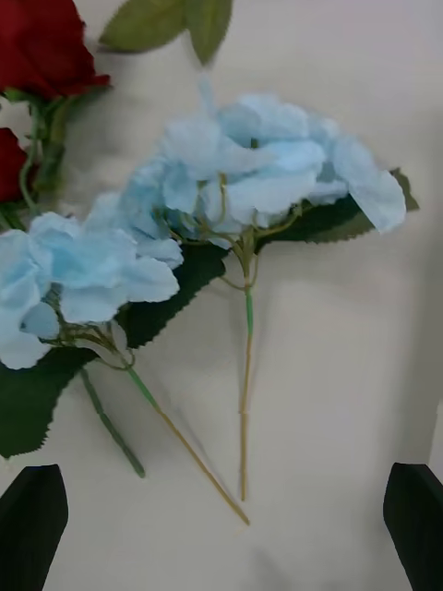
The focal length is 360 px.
[INFO] distance camera to the surface at [25, 413]: 21.9 cm
[INFO] the surface at [66, 373] depth value: 23.1 cm
[INFO] distance from camera to the surface at [242, 165]: 19.7 cm
[INFO] greater camera distance (the surface at [248, 315], the surface at [249, 158]): the surface at [248, 315]
